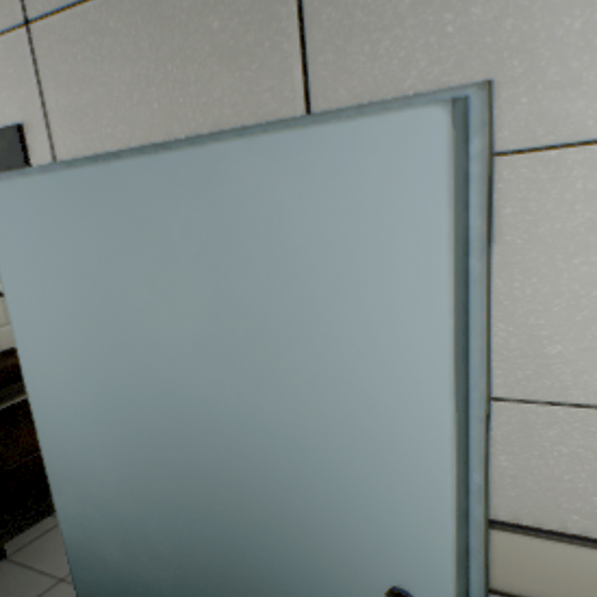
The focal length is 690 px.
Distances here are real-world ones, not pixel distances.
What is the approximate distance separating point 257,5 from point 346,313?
695mm

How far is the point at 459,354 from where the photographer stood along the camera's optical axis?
4.41 feet

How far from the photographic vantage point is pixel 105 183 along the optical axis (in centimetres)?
173

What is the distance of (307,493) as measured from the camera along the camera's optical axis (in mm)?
1591

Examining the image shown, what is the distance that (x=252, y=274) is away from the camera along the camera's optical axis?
154 cm

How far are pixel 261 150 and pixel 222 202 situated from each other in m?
0.15

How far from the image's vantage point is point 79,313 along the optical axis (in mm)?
1911

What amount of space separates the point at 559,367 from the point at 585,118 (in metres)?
0.45

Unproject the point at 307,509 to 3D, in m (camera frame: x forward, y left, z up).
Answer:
(1.60, -0.02, -0.50)

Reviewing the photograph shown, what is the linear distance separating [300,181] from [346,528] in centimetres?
76

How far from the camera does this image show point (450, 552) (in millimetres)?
1416

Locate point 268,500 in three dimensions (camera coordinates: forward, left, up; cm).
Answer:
(167, 8, -50)

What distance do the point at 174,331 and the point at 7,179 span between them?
71cm

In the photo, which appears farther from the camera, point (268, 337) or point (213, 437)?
point (213, 437)

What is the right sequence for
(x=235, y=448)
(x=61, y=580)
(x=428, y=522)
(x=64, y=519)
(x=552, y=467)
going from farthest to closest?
(x=61, y=580), (x=64, y=519), (x=235, y=448), (x=552, y=467), (x=428, y=522)

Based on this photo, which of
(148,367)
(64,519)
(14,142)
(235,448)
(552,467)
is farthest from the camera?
(64,519)

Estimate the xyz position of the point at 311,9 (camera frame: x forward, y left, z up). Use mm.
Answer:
(1567, -6, 565)

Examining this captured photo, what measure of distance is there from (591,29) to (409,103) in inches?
11.8

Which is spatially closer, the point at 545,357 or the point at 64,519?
the point at 545,357

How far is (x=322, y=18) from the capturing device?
1.56 meters

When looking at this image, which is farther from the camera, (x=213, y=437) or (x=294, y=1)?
(x=213, y=437)

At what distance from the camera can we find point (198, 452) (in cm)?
177

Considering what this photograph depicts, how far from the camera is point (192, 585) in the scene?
192 centimetres
